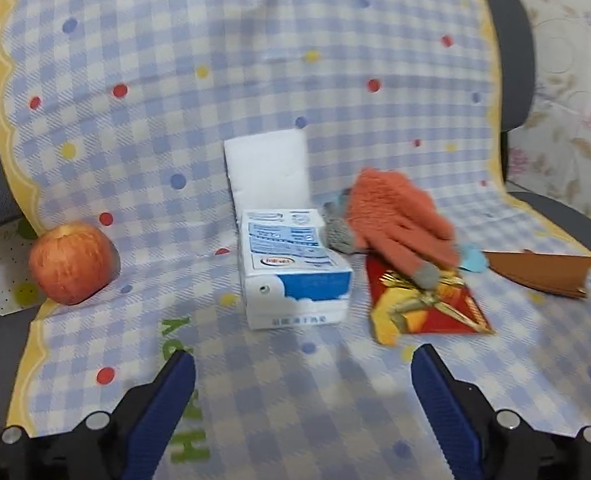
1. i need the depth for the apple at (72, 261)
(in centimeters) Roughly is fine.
23 centimeters.
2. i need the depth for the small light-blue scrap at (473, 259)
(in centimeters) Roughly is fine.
26 centimeters.
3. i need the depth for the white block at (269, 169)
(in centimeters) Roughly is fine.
28 centimeters.
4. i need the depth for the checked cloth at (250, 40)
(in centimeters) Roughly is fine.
26 centimeters.
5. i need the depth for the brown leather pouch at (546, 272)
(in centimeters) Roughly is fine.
24 centimeters.
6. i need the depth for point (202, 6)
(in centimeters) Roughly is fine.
22 centimeters.
